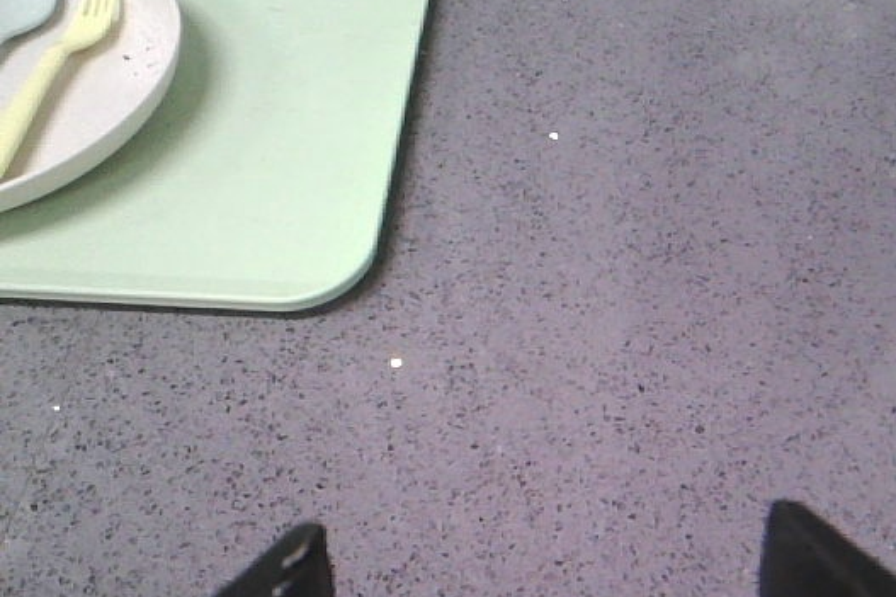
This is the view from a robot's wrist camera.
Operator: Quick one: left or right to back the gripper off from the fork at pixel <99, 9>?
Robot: Right.
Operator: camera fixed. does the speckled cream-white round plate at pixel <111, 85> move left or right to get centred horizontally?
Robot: Right.
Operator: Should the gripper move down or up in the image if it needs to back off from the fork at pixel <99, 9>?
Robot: Down.
